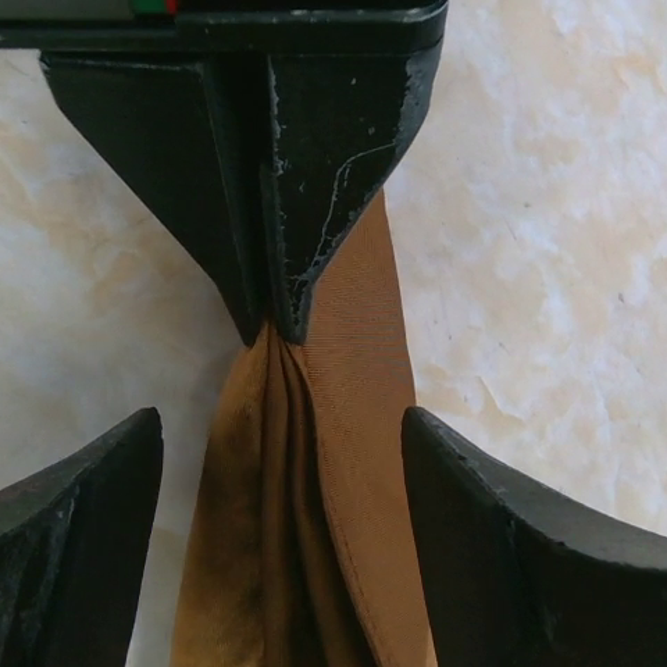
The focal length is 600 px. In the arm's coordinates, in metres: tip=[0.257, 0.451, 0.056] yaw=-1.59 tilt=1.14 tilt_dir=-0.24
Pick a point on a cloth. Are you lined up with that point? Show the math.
Cloth: pixel (303, 594)
Going straight down, the gripper lands at: (265, 423)
Error right in the image ≈ 0.018 m
Error up in the image ≈ -0.046 m
Image right, in the arm's axes = (cos(yaw), sin(yaw)) = (cos(-1.59), sin(-1.59)) = (-0.019, -1.000)
Image up, in the arm's axes = (-sin(yaw), cos(yaw)) = (1.000, -0.019)
Move = error right * image right + error up * image up = 0.018 * (-0.019, -1.000) + (-0.046) * (1.000, -0.019) = (-0.046, -0.017) m
Target = tip + move = (0.257, 0.451) + (-0.046, -0.017) = (0.211, 0.434) m
Length of the move = sqrt((-0.046)^2 + (-0.017)^2) = 0.049 m
Lined up (within 0.02 m)? 0.049 >= 0.02, so no
